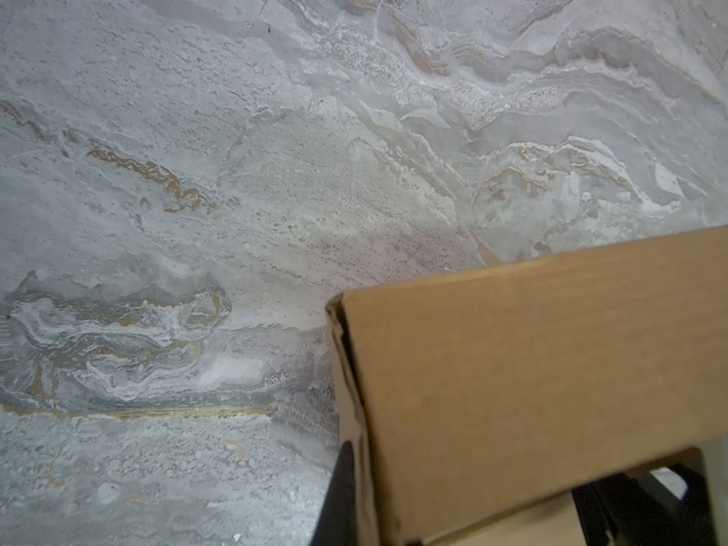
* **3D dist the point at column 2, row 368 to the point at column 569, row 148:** 386 mm
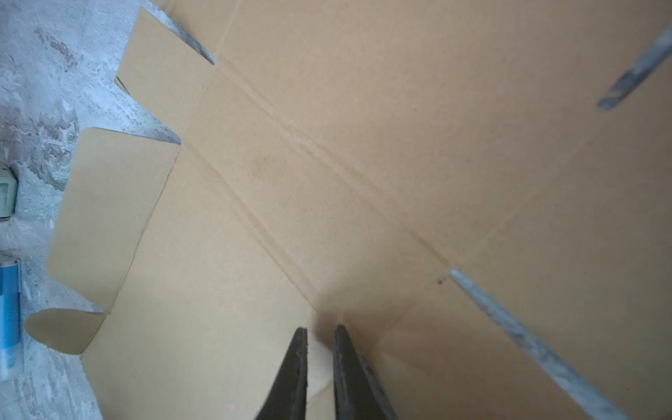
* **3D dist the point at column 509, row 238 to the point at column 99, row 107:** 283 mm
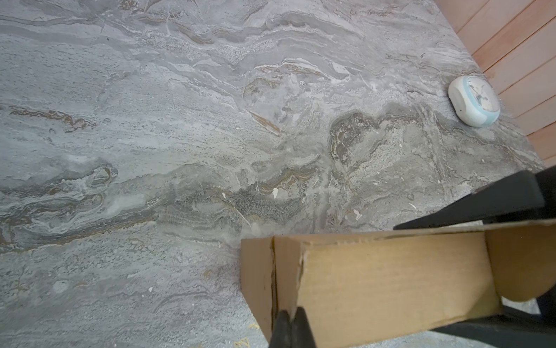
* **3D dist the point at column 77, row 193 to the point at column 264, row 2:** 386 mm
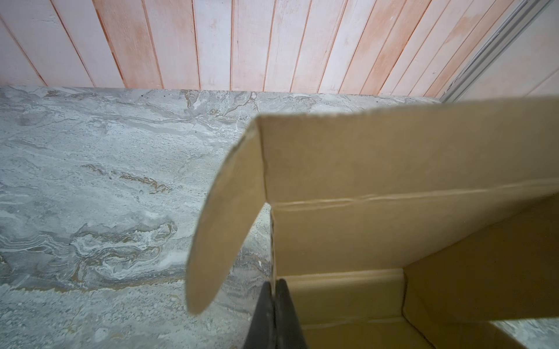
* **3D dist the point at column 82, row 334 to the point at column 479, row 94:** 966 mm
